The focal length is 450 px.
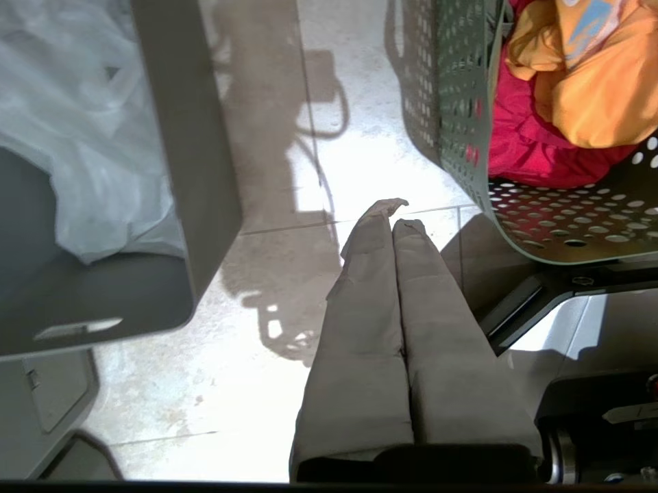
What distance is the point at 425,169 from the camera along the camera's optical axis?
68.4 cm

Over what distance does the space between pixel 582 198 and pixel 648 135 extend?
93mm

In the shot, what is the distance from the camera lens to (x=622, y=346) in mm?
460

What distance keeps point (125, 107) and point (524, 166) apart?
0.478 m

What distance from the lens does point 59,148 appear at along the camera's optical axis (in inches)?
20.94

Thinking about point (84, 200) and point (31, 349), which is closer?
point (31, 349)

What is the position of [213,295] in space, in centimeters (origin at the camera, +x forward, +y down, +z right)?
(72.7, 7.9, -18.7)

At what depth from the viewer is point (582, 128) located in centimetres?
45.9

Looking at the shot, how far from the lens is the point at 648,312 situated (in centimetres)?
45.0

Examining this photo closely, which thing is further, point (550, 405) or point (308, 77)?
point (308, 77)

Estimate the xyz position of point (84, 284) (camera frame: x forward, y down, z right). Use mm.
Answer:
(569, 48, -308)

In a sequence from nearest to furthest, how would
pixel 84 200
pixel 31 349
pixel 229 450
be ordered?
pixel 31 349
pixel 84 200
pixel 229 450

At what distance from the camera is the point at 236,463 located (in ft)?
2.648

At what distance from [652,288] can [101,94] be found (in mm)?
618

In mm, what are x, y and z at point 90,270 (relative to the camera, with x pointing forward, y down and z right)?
(612, 32, -323)

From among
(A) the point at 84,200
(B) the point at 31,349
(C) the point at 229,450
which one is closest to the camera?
(B) the point at 31,349

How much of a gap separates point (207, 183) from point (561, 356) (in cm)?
42.9

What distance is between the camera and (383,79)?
662 millimetres

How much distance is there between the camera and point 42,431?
63.1cm

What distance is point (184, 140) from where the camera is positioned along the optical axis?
0.427m

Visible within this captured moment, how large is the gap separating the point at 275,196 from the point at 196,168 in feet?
0.793

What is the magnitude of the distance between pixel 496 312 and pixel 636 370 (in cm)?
16.0
